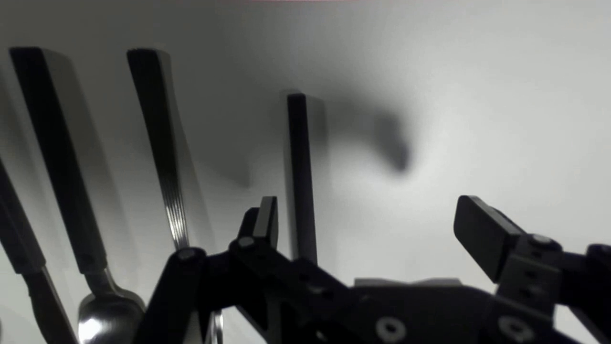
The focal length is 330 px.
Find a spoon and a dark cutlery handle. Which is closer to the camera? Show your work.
Spoon: pixel (111, 309), depth ≈ 18.9 cm
Dark cutlery handle: pixel (28, 60), depth ≈ 13.8 cm
Depths: 13.8 < 18.9
Closer to the camera: dark cutlery handle
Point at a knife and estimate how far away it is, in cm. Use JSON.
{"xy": [17, 239], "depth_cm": 16.9}
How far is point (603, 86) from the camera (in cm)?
18.1
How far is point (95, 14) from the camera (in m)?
0.138
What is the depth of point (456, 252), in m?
0.216
